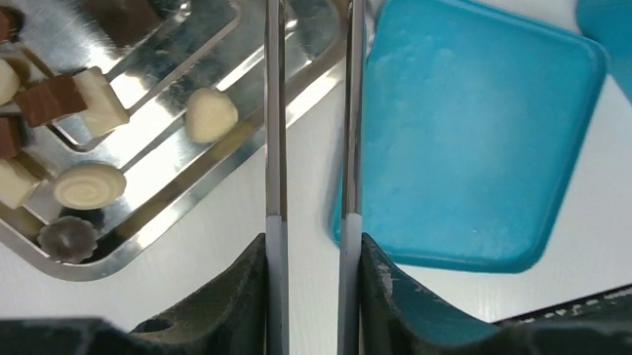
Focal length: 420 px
the small brown square at (x=50, y=100), width
In cm, please. Tell me briefly.

Maybe 1.9 cm.

